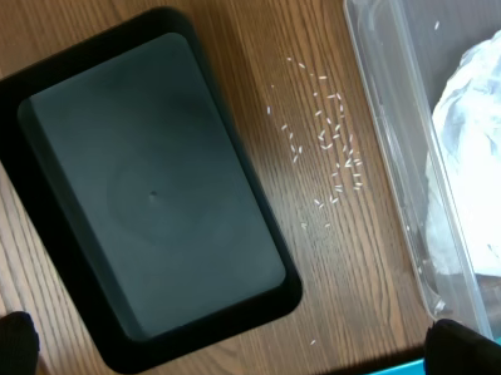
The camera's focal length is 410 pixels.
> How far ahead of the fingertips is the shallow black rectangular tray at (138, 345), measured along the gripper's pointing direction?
Approx. 21.6 cm.
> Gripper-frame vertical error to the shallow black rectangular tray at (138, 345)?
Shift 23.3 cm down.
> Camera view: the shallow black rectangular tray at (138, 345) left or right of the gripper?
Left, that's it.
